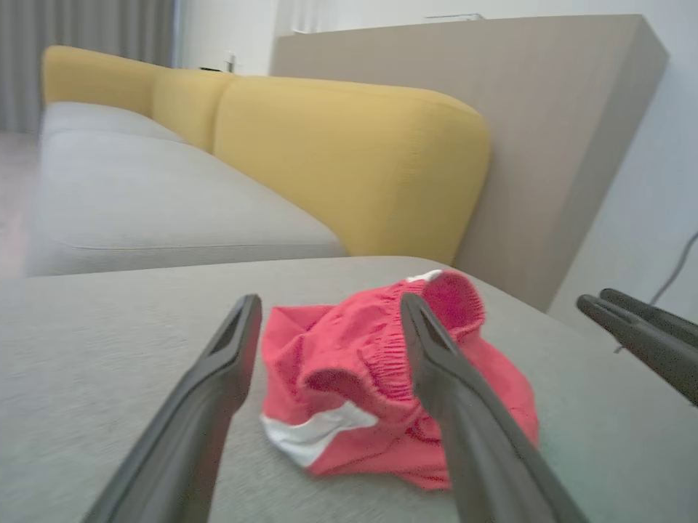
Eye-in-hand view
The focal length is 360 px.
Q: Find the distance between the spot at pixel (365, 277) and the camera. Roughly is fine. Tell me briefly.
A: 0.51 m, roughly.
Q: How far back from the lens is the spot at pixel (494, 151)? Roughly is fine. Tell me briefly.
A: Close to 0.92 m.
Q: Judging from the image, how far is the spot at pixel (54, 353) from the spot at pixel (43, 479)? Roughly is fine. Answer in a sentence.
A: My estimate is 0.10 m.
Q: What depth does the camera see the spot at pixel (456, 394) at? Roughly is fine. Tell me briefly.
A: 0.07 m.
Q: The spot at pixel (20, 322) is further than the spot at pixel (43, 479) by how much? Roughly is fine. Tell me briefly.
A: Just about 0.09 m.
Q: Is the spot at pixel (311, 455) further away from the camera than the spot at pixel (54, 353)?
A: No.
Q: Length of the straight line joining the spot at pixel (456, 394) and the spot at pixel (494, 151)? Roughly is fine. Tell me briefly.
A: Approximately 0.96 m.
